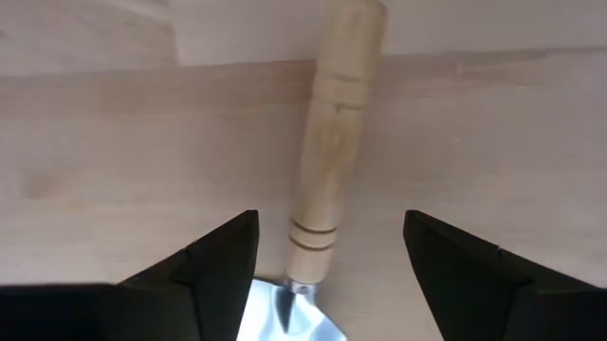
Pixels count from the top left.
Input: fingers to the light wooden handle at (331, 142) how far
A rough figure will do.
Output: About 0.03 meters.
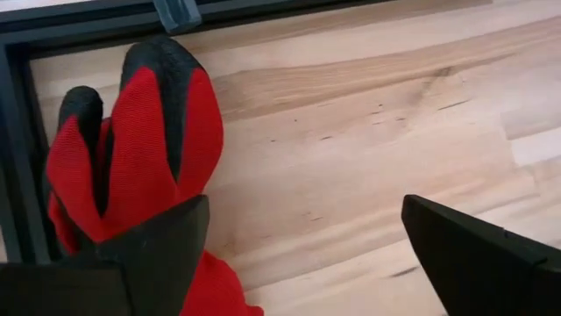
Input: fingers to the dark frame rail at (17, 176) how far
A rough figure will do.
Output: About 0.16 meters.
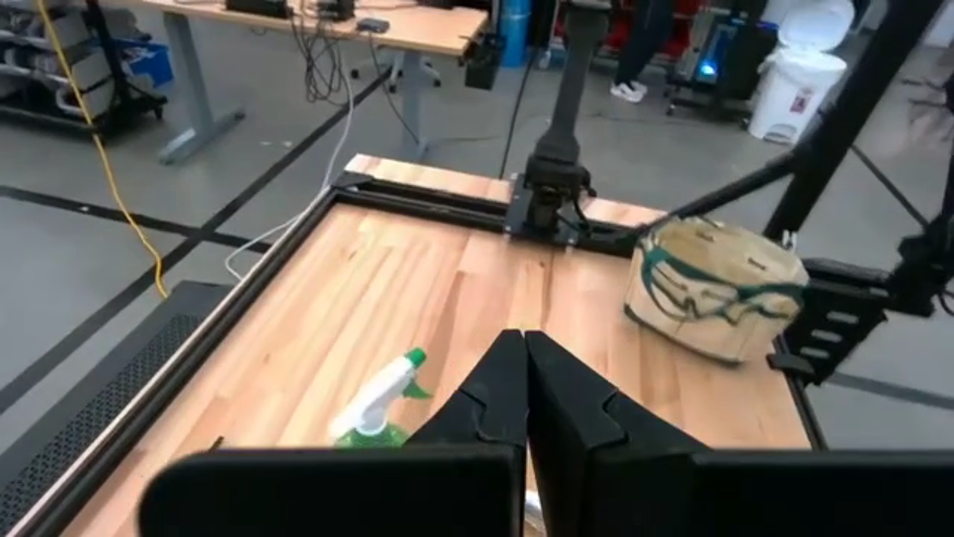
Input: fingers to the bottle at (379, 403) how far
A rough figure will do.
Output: About 0.31 meters.
